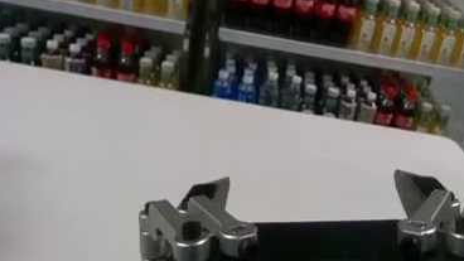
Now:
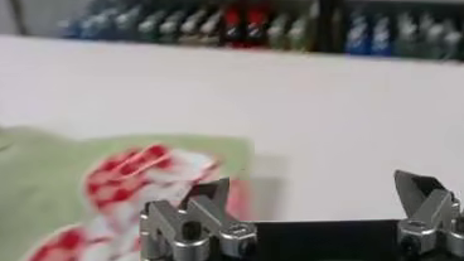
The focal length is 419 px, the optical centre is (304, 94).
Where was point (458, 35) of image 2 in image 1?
[316, 87]
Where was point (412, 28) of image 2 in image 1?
[278, 75]
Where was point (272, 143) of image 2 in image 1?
[104, 161]
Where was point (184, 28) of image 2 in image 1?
[48, 45]
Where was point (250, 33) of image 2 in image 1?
[121, 60]
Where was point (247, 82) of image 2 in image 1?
[94, 106]
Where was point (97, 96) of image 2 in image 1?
out of view
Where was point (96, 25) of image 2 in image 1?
out of view
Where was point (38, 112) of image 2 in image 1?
out of view
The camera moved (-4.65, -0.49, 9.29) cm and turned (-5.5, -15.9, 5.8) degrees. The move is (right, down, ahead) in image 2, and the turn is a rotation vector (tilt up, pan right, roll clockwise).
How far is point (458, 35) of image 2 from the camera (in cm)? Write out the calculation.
Match in image 1: (316, 87)
Lens distortion: small
Without the rotation = (316, 87) rotated by (5.5, 15.9, -5.8) degrees = (434, 38)
Disparity in x = 434 - 458 = -24 px
Pixels from centre = 434 - 304 = 130 px
Depth = (focal length * move right - pixels from centre * move ahead) / disparity = (419 * (-4.65) - 130 * 9.29) / (-24) = (-1948.35 - 1207.7) / (-24) = -3156.05 / (-24) = 131.5 cm
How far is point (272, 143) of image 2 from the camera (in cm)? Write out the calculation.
Match in image 1: (104, 161)
Lens distortion: small
Without the rotation = (104, 161) rotated by (5.5, 15.9, -5.8) degrees = (239, 129)
Disparity in x = 239 - 272 = -33 px
Pixels from centre = 239 - 304 = -65 px
Depth = (focal length * move right - pixels from centre * move ahead) / disparity = (419 * (-4.65) - (-65) * 9.29) / (-33) = (-1948.35 - (-603.85)) / (-33) = -1344.5 / (-33) = 40.7 cm
